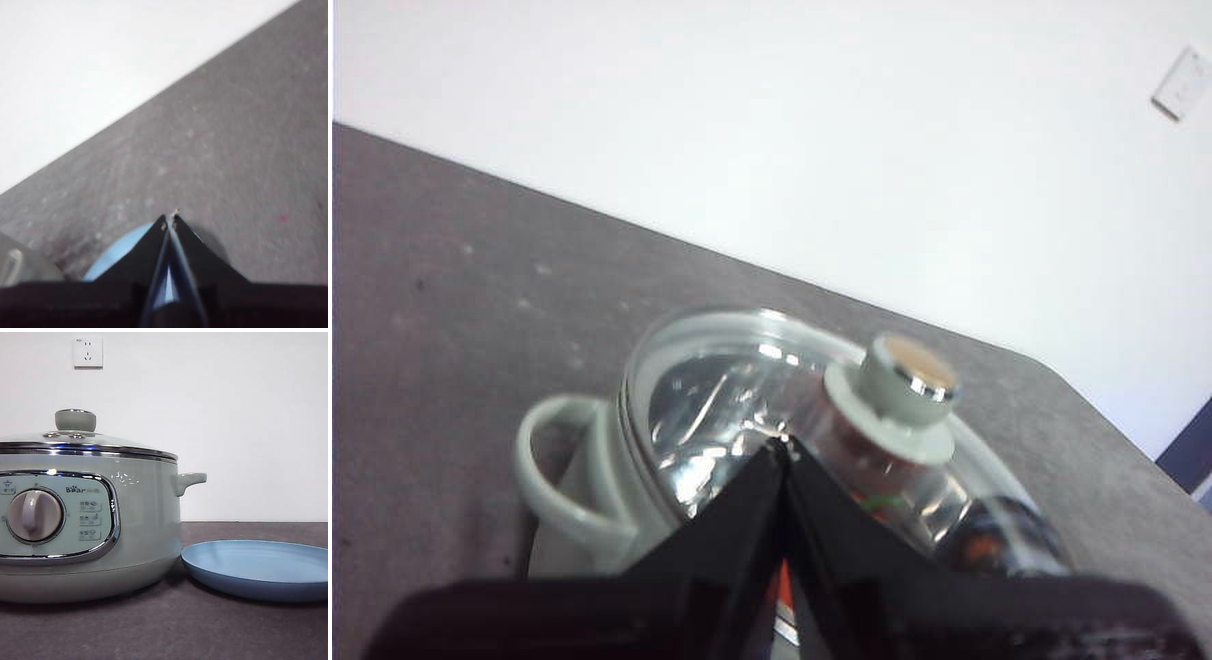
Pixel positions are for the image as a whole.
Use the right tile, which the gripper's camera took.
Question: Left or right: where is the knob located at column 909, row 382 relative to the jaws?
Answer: right

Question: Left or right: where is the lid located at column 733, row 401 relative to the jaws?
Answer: left

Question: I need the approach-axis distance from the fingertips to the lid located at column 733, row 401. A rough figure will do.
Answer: roughly 21 cm

